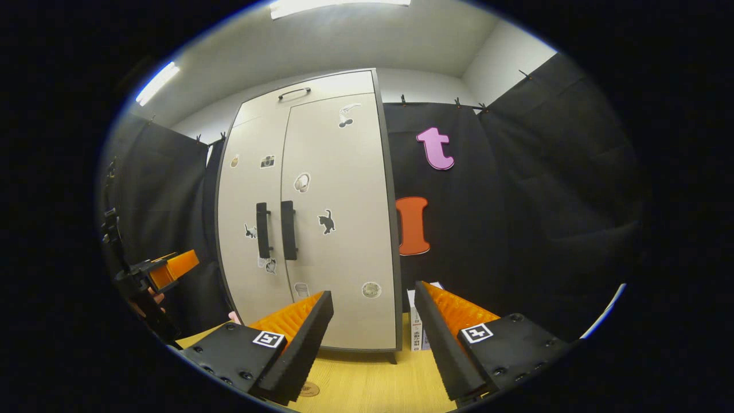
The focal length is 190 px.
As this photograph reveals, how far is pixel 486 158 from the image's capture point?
0.844 metres

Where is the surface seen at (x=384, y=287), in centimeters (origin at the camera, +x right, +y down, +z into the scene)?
(3.5, 18.5, 36.1)

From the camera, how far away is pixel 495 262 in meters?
0.776

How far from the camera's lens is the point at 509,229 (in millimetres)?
768

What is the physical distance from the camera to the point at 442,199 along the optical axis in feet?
2.766

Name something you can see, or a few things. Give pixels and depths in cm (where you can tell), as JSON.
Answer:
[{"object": "pale cabinet", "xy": [338, 241], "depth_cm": 36.8}, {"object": "wooden tabletop", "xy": [367, 384]}]

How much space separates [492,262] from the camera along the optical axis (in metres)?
0.780

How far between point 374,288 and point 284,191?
1.030 ft

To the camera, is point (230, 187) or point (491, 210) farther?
point (491, 210)

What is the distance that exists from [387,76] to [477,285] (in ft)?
6.830

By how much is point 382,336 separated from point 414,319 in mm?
142

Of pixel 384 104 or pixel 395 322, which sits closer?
pixel 395 322

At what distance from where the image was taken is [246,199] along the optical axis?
0.403m

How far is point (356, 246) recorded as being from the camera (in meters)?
0.368

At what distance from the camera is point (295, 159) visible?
391mm

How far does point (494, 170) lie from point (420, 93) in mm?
998

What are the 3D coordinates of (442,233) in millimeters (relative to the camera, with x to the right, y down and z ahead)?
(359, 121, 825)

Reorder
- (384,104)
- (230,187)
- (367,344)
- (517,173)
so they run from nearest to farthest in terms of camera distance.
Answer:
(367,344) < (230,187) < (517,173) < (384,104)
